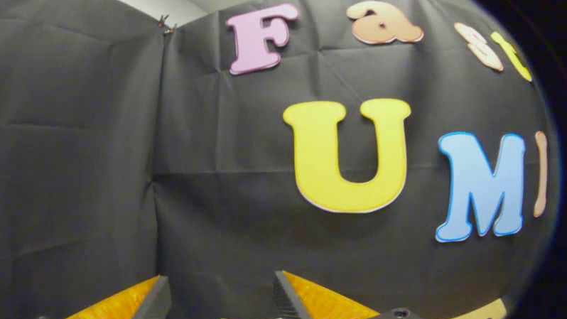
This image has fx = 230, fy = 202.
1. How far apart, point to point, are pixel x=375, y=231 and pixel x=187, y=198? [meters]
0.579 m
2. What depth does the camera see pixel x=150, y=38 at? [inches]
28.6 in
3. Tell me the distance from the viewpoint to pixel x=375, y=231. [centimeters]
53.5 cm
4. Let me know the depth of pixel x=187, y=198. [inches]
26.6 in
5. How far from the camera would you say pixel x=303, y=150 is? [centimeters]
60.9 cm
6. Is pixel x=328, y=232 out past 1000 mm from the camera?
no
